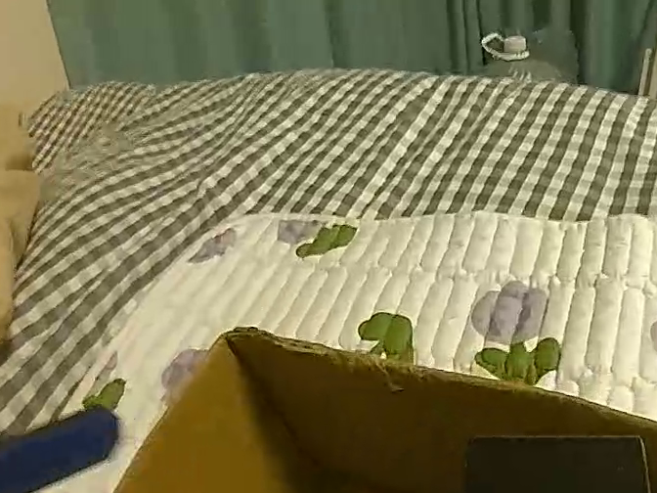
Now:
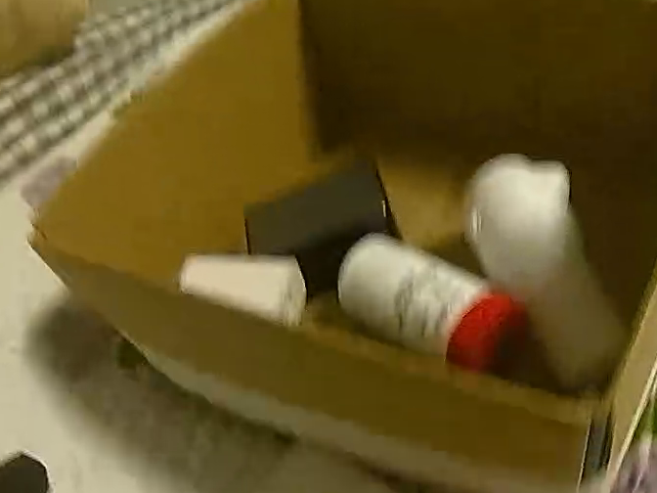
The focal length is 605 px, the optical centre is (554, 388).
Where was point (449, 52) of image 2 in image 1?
[447, 457]
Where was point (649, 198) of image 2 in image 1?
out of view
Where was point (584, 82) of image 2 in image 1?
out of view
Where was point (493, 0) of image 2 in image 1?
[500, 423]
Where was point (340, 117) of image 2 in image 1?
[325, 479]
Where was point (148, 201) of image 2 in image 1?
out of view
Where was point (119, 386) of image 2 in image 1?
out of view
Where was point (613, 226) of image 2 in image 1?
out of view
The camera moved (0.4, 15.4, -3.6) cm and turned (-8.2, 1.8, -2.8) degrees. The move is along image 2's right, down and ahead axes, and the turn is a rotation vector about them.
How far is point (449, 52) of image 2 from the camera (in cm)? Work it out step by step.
Same point in image 1: (447, 457)
Lens distortion: too large to triangulate
Depth ≈ 25.6 cm
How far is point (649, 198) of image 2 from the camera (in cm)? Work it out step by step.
Same point in image 1: out of view, so can't triangulate
Depth ≈ 28.5 cm
